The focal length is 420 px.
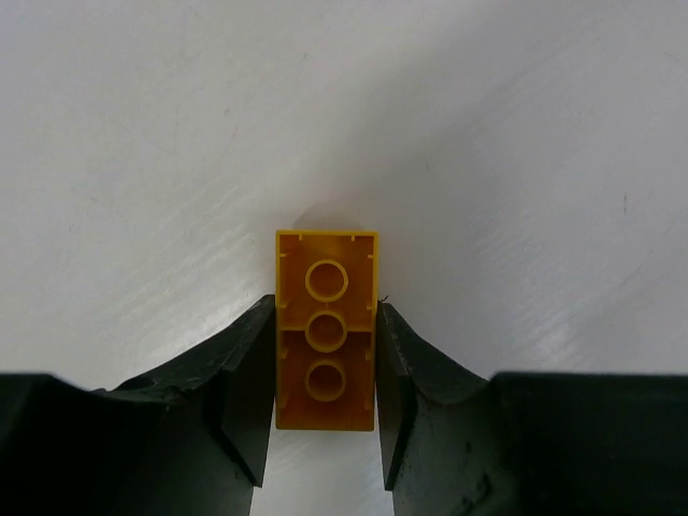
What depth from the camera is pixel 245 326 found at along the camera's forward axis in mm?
113

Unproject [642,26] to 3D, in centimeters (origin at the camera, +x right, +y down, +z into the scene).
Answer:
(10.1, -8.0, 14.2)

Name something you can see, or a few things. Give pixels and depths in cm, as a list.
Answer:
- orange lego brick (326, 323): 13.6 cm

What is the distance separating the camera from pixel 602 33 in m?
0.142

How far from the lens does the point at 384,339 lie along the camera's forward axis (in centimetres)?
10.9

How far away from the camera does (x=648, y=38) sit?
0.142 metres

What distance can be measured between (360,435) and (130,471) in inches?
4.57

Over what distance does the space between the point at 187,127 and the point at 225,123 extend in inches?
0.53

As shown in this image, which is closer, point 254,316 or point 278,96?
point 254,316

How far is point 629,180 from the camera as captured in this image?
146mm

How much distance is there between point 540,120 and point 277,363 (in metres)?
0.121

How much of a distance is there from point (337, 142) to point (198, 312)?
0.258 ft

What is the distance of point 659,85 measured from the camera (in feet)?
0.470

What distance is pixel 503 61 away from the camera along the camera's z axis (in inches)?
5.65

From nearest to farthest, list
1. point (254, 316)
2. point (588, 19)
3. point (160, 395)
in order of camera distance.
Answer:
point (160, 395) < point (254, 316) < point (588, 19)

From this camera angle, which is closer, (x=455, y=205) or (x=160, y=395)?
(x=160, y=395)

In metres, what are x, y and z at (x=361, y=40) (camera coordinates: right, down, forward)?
(0.006, -0.076, 0.144)

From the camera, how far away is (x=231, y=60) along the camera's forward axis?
0.145 metres
